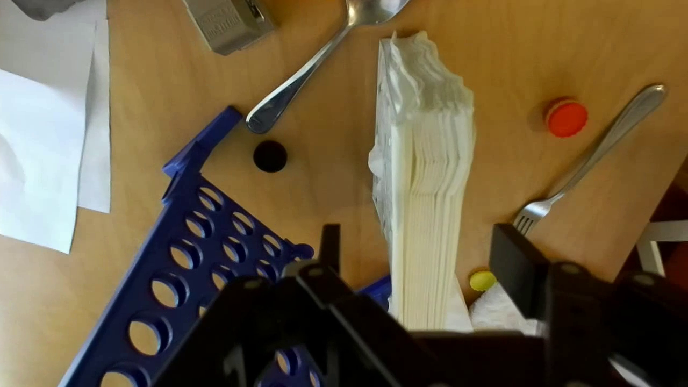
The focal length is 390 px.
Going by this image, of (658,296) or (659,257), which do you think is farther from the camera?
(659,257)

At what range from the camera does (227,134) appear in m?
0.353

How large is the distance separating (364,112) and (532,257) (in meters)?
0.233

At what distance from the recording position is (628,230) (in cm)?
42.6

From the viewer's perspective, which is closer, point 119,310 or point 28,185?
point 119,310

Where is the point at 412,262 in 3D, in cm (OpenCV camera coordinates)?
(3.7, 3.6, 21.8)

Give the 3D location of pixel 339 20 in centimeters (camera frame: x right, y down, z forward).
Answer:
(-0.5, -13.3, 29.8)

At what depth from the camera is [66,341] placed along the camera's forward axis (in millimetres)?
533

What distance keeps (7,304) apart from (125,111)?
0.342 m

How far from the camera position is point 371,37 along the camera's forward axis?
0.305 metres

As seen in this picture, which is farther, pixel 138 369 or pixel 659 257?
pixel 659 257

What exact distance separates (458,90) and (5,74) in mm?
357

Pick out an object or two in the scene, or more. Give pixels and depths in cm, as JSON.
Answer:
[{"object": "grid", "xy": [177, 290], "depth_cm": 24.9}]

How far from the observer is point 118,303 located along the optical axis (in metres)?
0.216

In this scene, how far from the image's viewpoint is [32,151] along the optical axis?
362 millimetres

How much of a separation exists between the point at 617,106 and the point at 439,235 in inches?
9.74

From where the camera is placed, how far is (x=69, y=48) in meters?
0.308

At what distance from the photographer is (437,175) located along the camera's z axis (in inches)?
7.43
